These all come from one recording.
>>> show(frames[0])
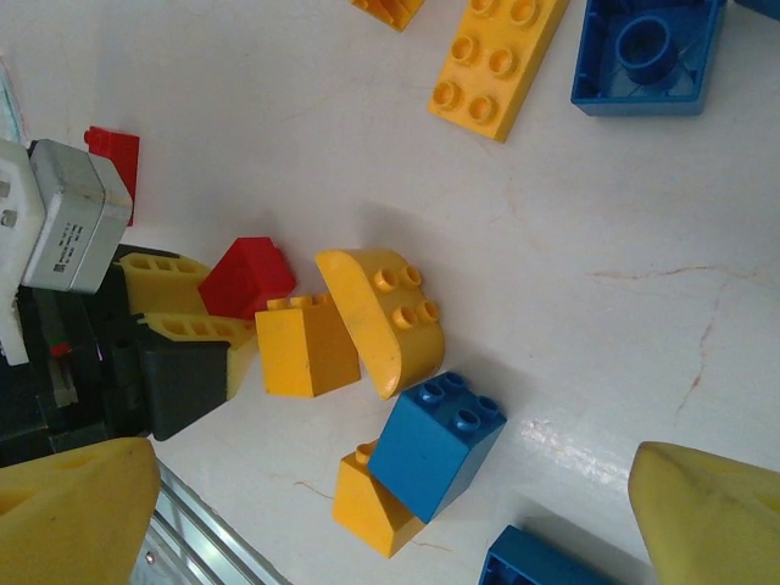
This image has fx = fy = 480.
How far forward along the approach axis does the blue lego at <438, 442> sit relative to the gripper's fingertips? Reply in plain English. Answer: Roughly 5.6 cm.
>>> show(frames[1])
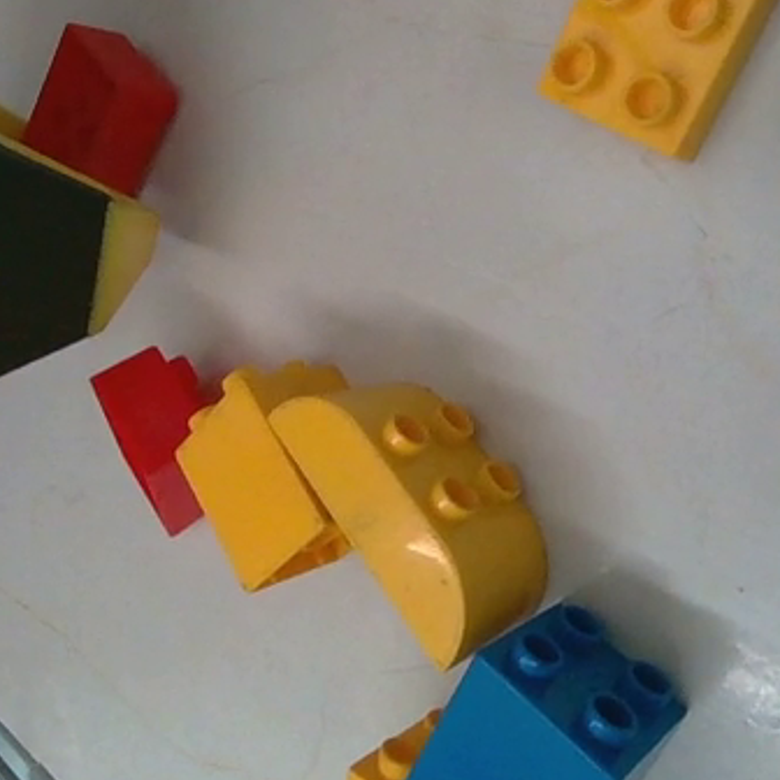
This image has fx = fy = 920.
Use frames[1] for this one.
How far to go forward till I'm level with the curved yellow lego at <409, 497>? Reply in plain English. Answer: I'd say 7.1 cm.
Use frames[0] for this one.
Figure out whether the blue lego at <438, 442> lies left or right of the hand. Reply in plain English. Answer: That's right.
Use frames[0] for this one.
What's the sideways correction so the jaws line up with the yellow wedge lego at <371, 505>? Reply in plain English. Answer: 0.8 cm to the left.
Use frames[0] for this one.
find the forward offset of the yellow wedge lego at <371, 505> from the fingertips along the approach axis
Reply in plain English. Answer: Around 6.1 cm to go.
